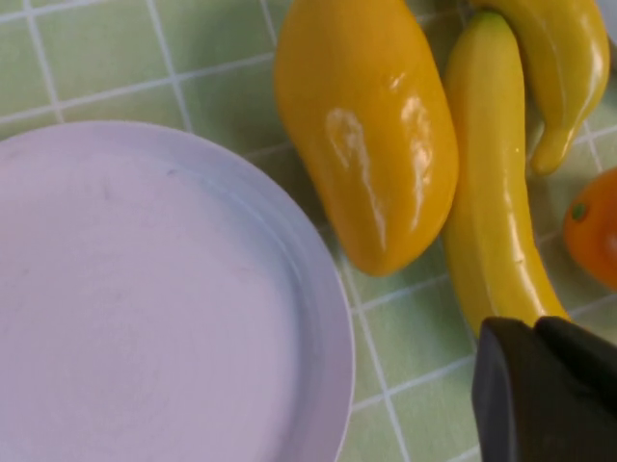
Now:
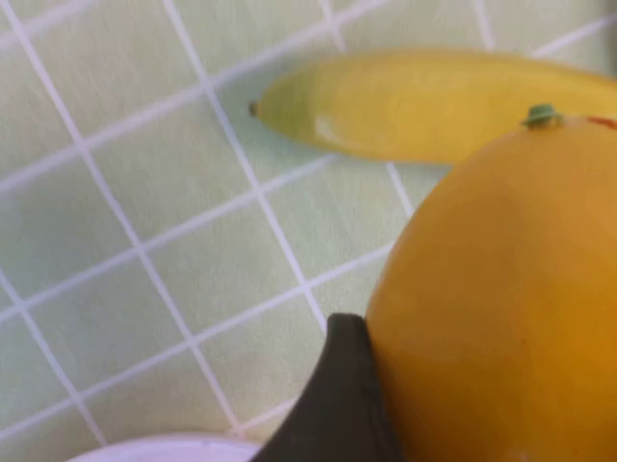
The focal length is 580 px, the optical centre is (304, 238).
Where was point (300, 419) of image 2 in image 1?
on the gripper
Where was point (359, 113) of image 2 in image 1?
out of view
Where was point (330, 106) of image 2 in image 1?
out of view
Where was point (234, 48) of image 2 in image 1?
out of view
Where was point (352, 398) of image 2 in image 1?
on the gripper
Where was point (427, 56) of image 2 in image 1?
out of view
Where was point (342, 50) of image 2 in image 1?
out of view
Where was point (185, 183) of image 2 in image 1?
out of view
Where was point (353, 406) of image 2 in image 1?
on the gripper
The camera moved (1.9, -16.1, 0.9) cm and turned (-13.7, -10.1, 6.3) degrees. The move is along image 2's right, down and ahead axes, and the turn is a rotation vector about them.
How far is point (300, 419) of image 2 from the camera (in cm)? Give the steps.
Same point in image 1: it moves with the camera, so can't triangulate
Estimated depth ≈ 7.3 cm
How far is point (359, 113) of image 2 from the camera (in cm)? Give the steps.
Same point in image 1: out of view, so can't triangulate
Estimated depth ≈ 18.7 cm
